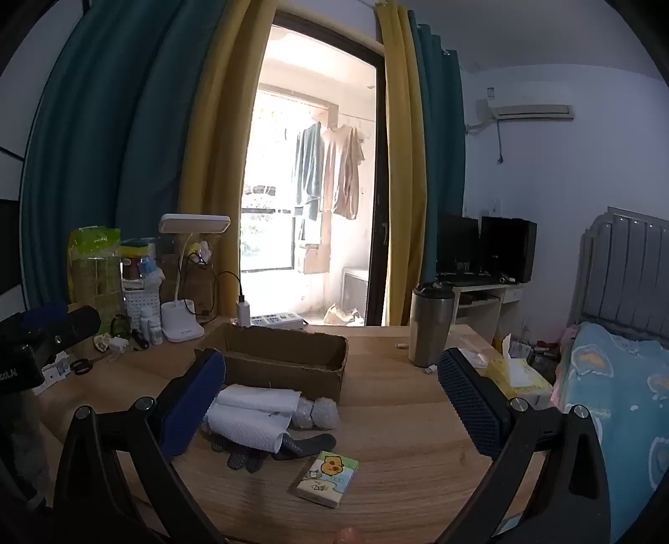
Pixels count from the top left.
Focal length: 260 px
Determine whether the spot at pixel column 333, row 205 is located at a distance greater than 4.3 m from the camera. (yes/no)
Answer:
No.
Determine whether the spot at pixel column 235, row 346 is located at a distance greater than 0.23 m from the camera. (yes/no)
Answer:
Yes.
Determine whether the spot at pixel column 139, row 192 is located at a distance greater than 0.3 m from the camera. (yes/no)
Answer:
Yes.
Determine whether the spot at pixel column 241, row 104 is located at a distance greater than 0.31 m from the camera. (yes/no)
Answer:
Yes.
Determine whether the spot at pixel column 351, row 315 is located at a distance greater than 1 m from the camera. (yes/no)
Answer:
Yes.
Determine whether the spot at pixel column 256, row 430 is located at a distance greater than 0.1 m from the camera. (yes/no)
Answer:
Yes.
